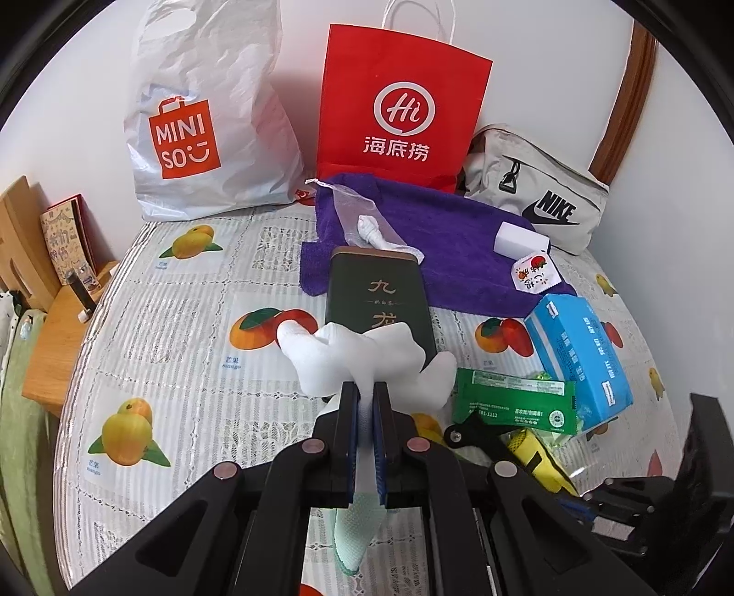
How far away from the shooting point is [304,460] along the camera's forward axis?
7.1cm

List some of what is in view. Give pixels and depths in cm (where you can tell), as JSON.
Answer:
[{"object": "dark tin box", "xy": [378, 298], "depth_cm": 20.8}, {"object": "pale green cuff", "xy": [355, 536], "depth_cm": 11.0}, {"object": "wooden stand", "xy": [61, 345]}, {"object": "white rubber glove", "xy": [362, 355], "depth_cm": 12.3}, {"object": "yellow bag", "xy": [534, 459], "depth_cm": 18.5}]

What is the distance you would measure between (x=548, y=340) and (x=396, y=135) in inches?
13.18

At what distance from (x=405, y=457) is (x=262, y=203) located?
0.361m

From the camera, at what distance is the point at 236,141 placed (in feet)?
0.797

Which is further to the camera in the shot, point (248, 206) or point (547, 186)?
point (547, 186)

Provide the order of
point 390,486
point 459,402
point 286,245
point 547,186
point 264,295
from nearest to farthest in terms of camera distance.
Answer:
point 390,486
point 459,402
point 264,295
point 286,245
point 547,186

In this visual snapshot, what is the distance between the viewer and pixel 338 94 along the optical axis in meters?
0.285

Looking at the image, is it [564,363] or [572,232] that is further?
[572,232]

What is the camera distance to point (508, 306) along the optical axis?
294 mm

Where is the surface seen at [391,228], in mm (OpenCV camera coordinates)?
(38, -120, 360)

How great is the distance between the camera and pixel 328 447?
78 mm

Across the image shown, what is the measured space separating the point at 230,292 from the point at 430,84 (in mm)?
365

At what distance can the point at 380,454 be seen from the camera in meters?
0.077

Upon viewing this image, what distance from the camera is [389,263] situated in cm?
23.4

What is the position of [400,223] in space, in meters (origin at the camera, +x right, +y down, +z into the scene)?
(0.052, -0.132, 0.376)

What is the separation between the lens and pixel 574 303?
0.259m

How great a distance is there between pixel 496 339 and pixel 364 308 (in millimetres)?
172
